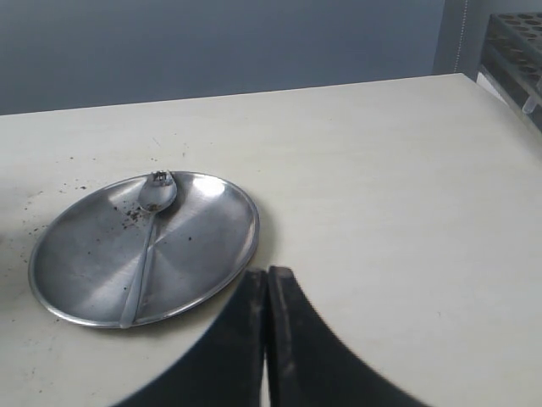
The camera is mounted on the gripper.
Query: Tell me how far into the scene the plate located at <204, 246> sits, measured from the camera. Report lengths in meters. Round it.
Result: roughly 0.39 meters
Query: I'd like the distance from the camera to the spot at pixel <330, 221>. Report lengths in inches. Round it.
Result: roughly 16 inches
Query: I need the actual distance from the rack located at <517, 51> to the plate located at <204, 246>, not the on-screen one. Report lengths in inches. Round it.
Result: roughly 18 inches
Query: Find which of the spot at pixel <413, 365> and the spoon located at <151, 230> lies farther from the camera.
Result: the spoon located at <151, 230>
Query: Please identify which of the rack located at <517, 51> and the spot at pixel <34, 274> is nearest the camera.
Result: the spot at pixel <34, 274>
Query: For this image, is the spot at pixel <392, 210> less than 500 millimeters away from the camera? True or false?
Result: true
